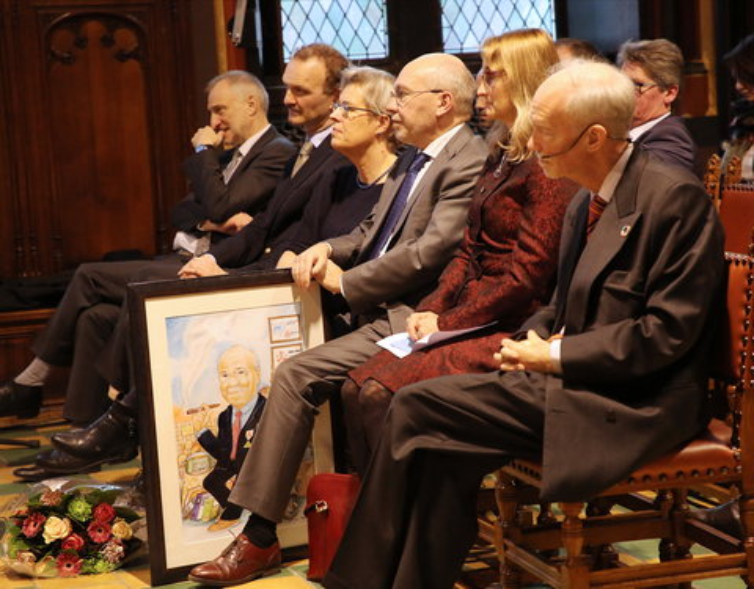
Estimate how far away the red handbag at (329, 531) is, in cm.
387.1
